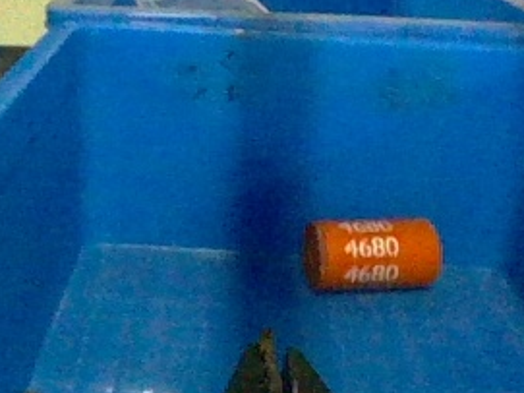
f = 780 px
the orange cap at [376, 256]_width (millimeters): 44
the orange cap at [376, 256] estimated length (millimeters): 86
depth of the orange cap at [376, 256] (millimeters): 483
